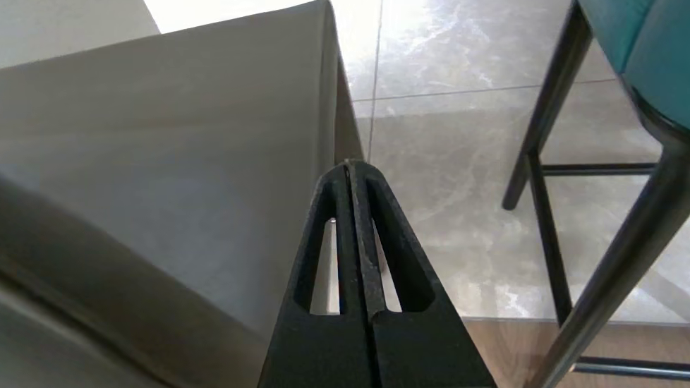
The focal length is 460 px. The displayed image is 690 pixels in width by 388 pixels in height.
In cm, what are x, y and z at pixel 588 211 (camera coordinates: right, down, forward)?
(46.4, 3.3, 90.6)

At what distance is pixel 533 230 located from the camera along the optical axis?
35.36 inches

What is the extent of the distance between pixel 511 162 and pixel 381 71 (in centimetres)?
46.8

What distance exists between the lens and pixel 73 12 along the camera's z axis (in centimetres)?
82.2

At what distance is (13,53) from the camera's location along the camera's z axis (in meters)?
0.699

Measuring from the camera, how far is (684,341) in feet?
2.410

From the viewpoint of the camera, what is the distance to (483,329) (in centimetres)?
79.5

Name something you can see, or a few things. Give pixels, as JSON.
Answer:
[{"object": "grey seat", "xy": [154, 171]}]

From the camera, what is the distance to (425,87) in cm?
121.6

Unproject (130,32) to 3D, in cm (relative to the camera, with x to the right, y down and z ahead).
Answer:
(-48.6, -36.4, 99.0)

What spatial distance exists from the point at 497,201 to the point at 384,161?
0.872ft

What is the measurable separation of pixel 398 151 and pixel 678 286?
57.6cm

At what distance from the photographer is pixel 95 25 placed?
88.1 cm

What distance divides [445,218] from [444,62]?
0.523 metres

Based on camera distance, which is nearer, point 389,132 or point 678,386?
point 678,386

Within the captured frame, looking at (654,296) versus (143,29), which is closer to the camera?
(654,296)

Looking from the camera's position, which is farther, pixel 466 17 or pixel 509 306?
pixel 466 17

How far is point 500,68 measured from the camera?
121.2cm
